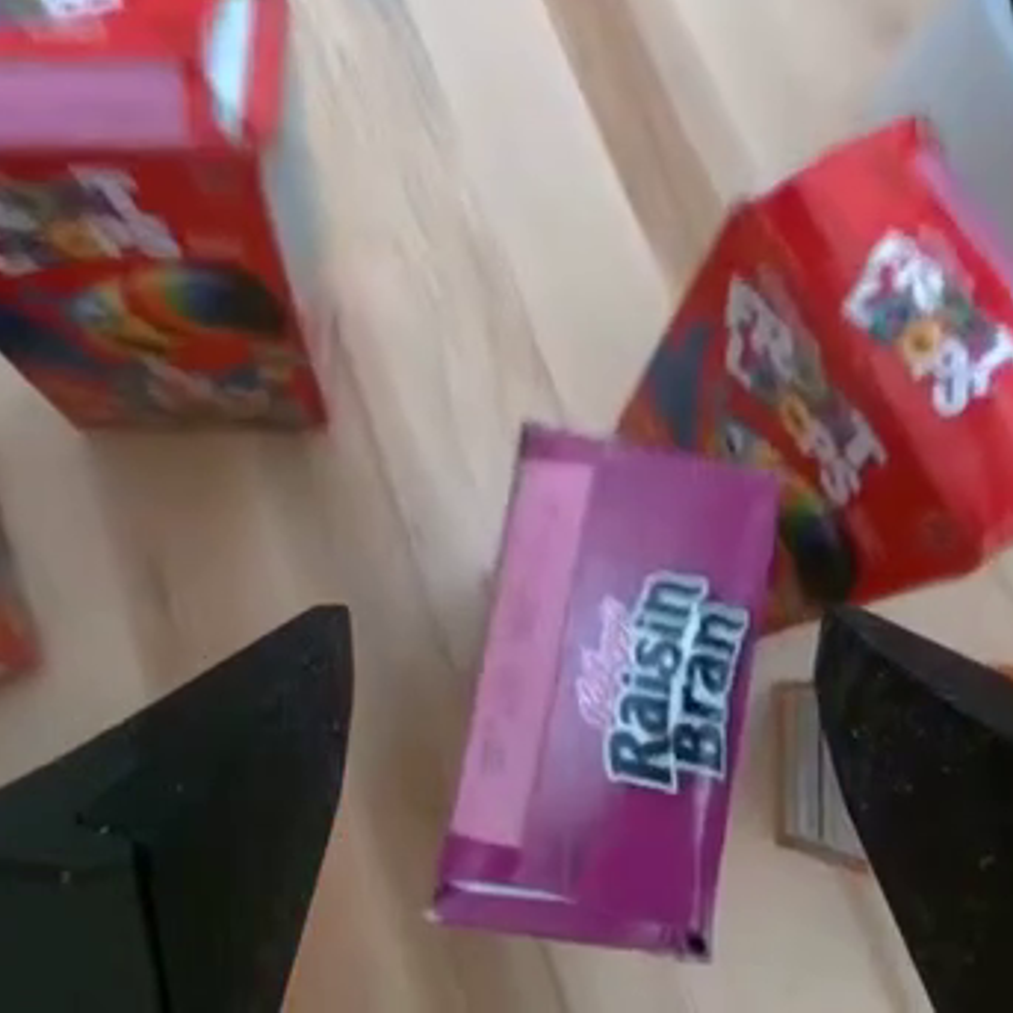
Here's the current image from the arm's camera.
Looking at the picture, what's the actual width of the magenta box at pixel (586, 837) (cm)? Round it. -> It's about 3 cm across.
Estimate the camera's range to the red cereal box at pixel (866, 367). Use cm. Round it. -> About 15 cm from the camera.
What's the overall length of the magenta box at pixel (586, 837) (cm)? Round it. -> About 6 cm, I think.
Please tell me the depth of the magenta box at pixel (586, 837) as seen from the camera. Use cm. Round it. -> 12 cm from the camera.
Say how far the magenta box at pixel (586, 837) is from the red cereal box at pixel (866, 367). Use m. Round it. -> Around 0.09 m, point to point.
